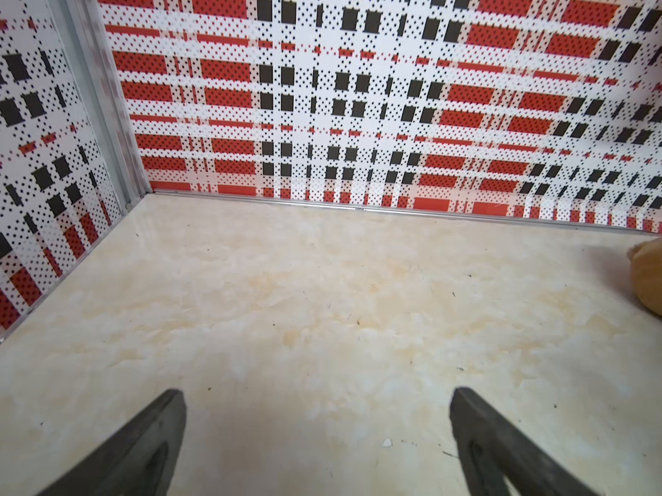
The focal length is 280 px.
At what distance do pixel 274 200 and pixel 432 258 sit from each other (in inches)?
10.48

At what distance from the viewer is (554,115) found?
0.458m

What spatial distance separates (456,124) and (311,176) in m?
0.247

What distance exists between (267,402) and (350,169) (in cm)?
37.5

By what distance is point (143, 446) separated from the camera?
0.072m

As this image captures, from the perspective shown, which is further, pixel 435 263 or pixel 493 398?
pixel 435 263

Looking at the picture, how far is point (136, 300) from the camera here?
0.902 feet

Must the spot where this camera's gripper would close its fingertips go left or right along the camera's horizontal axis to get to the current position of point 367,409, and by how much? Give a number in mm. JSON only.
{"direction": "right", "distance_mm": 34}

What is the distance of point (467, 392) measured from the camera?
0.091m

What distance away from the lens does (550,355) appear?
0.290m

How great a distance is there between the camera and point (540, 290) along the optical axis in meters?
0.367

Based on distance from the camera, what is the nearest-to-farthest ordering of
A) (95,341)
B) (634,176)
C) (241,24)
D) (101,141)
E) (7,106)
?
1. (95,341)
2. (7,106)
3. (241,24)
4. (101,141)
5. (634,176)

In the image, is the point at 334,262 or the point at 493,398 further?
the point at 334,262

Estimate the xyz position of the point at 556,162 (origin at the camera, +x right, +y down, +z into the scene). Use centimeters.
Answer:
(39.2, -14.1, 50.9)

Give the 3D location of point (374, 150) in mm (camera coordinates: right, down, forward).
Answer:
(72, -154, 474)

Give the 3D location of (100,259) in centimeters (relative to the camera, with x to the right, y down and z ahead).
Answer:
(-27.0, 1.3, 31.1)

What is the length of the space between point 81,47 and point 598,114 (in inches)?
29.50

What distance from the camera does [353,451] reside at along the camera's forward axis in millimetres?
201

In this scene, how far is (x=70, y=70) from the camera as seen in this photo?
1.087 feet

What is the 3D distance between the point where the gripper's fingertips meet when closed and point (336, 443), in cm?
13.7

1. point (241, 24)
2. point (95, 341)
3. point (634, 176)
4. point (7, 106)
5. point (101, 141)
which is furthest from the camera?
point (634, 176)

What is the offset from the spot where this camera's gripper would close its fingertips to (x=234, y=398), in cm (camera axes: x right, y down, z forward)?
(-7.1, 6.1, 12.1)

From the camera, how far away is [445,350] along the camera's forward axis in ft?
0.911

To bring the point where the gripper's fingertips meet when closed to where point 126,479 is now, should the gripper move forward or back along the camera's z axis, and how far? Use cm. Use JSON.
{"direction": "back", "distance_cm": 2.8}

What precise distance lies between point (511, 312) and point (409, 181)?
10.48 inches

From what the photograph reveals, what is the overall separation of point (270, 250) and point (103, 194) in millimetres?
284

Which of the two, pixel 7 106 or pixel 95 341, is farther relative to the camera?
pixel 7 106
